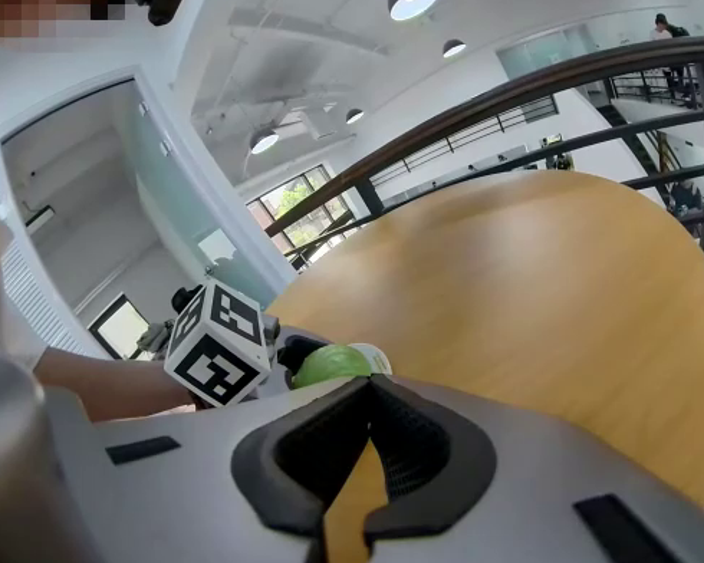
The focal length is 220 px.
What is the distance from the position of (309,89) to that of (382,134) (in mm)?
2580

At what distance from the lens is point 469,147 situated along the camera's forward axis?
14.494ft

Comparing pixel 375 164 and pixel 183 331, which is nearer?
pixel 183 331

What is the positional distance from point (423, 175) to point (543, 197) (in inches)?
237.48

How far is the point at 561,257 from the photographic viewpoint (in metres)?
0.20

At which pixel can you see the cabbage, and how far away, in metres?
(332,364), 0.234 metres

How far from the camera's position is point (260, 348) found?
7.30 inches

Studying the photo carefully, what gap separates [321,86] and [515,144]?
196.64 inches

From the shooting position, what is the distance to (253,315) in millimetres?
211

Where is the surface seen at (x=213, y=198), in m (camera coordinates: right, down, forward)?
(-0.823, -0.466, 1.118)

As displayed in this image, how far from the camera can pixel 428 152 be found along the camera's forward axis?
5.09 meters

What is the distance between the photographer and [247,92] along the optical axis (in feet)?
9.71

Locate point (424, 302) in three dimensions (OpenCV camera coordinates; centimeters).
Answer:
(10.6, 3.2, 30.6)

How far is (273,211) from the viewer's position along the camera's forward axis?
194.28 inches

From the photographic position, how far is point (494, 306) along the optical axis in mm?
222

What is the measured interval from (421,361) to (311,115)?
4.75m

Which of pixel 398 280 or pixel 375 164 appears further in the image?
pixel 375 164

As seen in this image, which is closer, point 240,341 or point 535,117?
point 240,341
